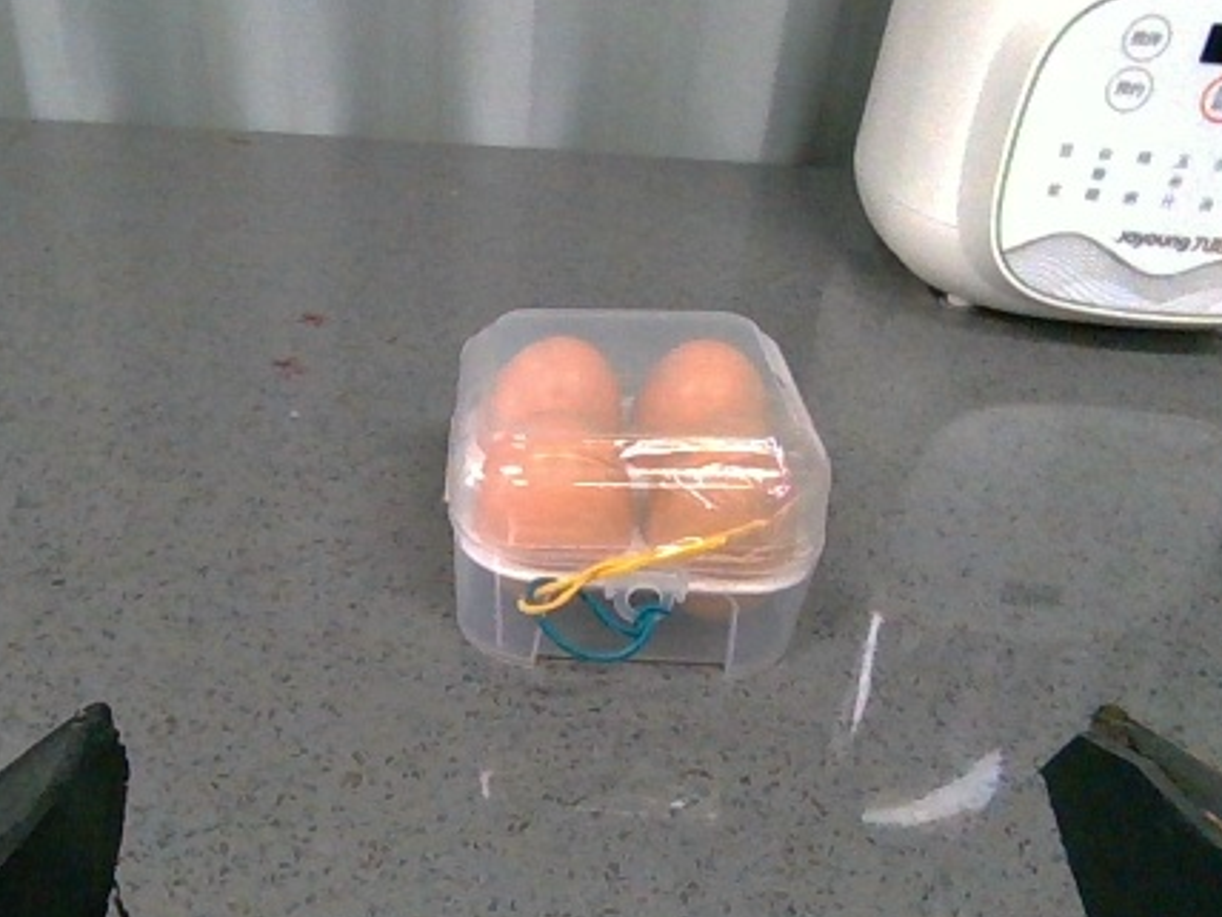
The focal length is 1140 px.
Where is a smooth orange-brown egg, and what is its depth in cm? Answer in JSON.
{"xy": [555, 492], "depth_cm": 28.4}
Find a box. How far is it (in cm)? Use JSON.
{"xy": [638, 484], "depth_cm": 28.7}
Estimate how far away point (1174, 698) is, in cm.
30.7
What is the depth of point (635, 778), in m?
0.273
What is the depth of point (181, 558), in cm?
34.0
